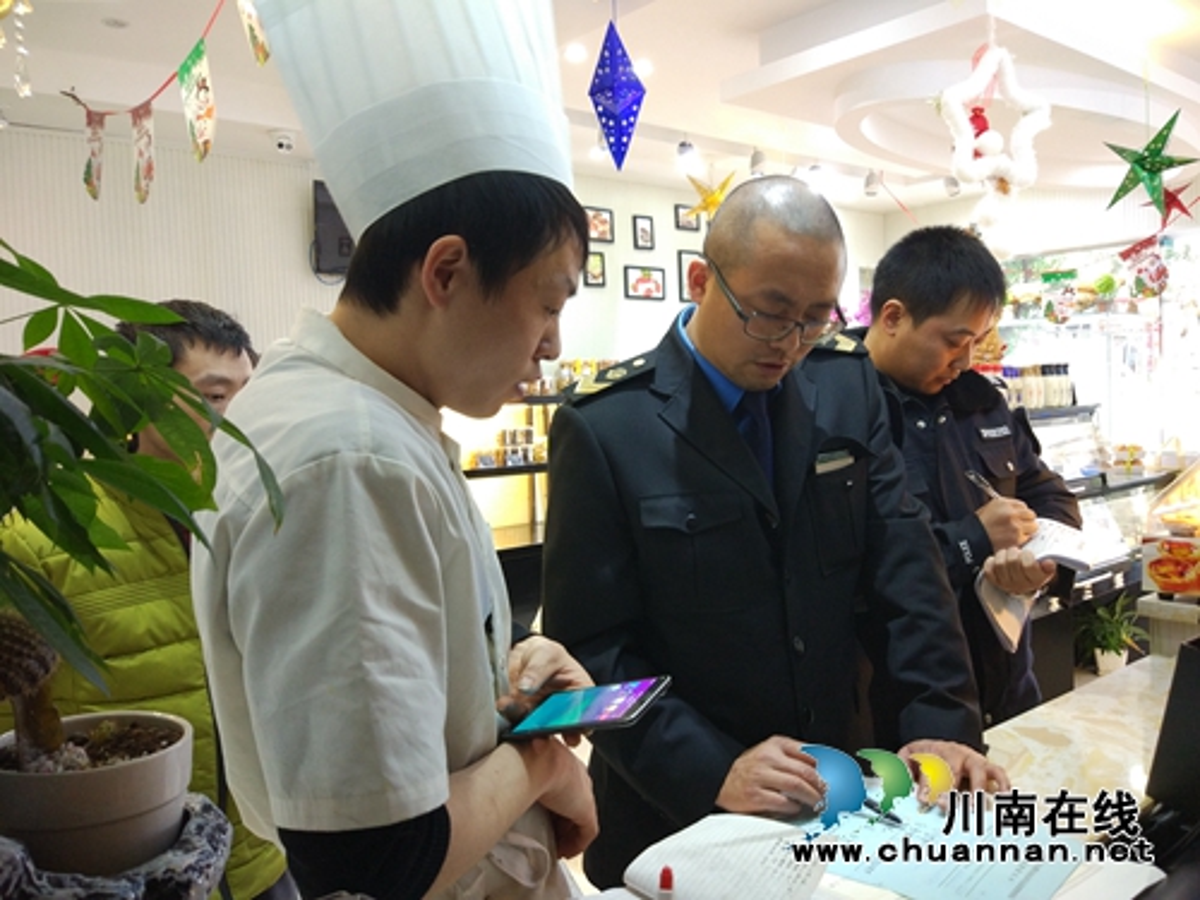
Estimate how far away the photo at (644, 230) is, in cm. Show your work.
Edge pixels: (642, 214), (644, 250)
Actual size parallel to the image plane ≈ 21.0 cm
Size in pixels = √((644 - 642)² + (250 - 214)²) = 36 px
Focal length ≈ 970 px
Depth = focal length · actual size / size in pixels = 970 · 21.0 / 36 = 565.8 cm
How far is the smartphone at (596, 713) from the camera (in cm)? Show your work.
Edge pixels: (502, 738), (670, 677)
Actual size parallel to the image plane ≈ 15.8 cm
Size in pixels = √((670 - 502)² + (738 - 677)²) = 179 px
Depth = focal length · actual size / size in pixels = 970 · 15.8 / 179 = 85.6 cm
